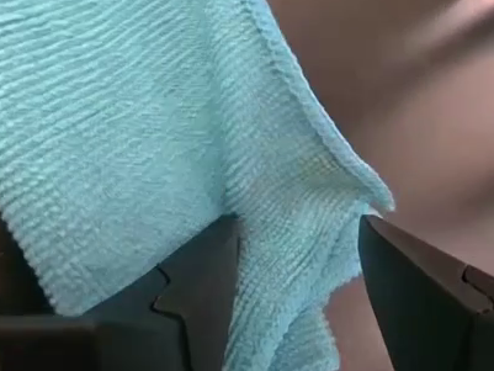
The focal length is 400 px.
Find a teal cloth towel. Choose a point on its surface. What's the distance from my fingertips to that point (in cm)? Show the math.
Where the fingertips would meet: at (300, 236), depth ≈ 11.0 cm
Teal cloth towel: at (96, 51), depth ≈ 10.6 cm
Forward = object depth - fingertip depth = 10.6 - 11.0 = -0.4 cm
Right of the fingertips ≈ -5.5 cm
Down from the fingertips ≈ -5.0 cm
Total distance = √(forward² + right² + down²) = √((-0.4)² + (-5.5)² + (-5.0)²) = 7.4 cm
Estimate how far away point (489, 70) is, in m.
0.239
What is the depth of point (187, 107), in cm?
11.6
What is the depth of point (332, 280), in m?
0.127
